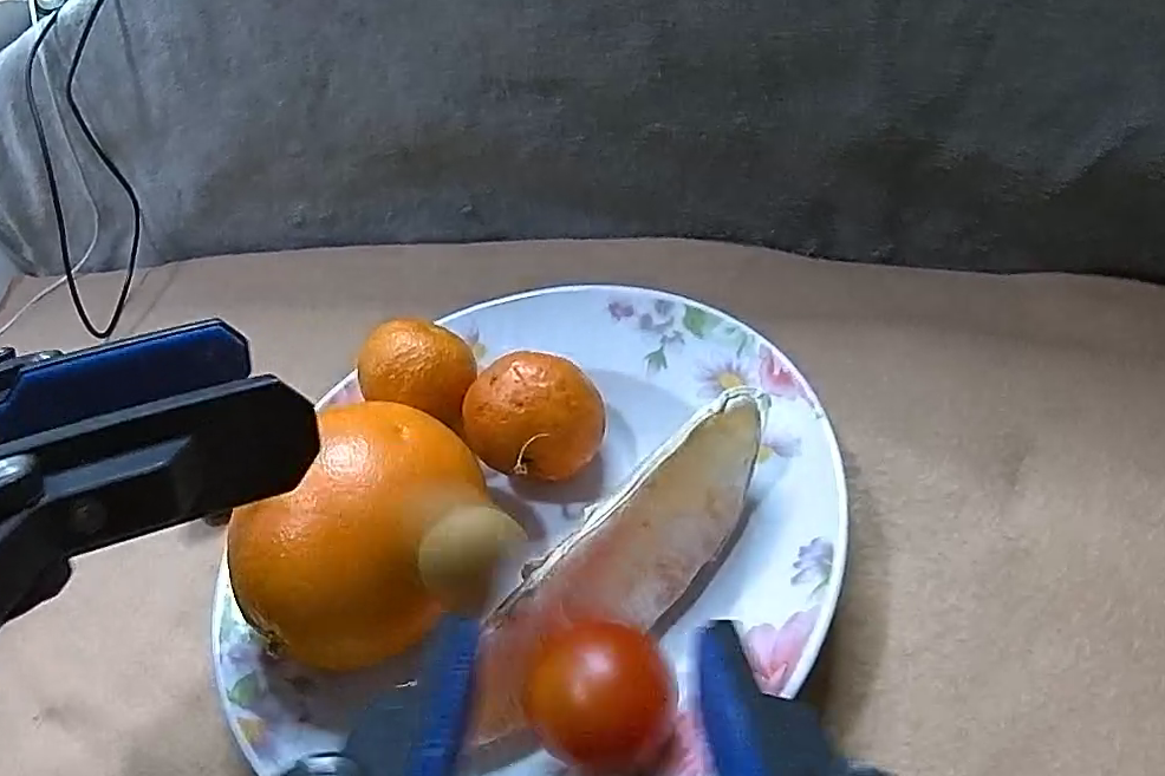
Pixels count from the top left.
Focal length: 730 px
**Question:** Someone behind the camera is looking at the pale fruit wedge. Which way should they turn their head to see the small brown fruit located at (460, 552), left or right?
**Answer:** Left.

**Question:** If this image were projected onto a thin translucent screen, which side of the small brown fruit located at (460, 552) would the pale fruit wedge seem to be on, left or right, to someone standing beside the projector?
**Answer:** Right.

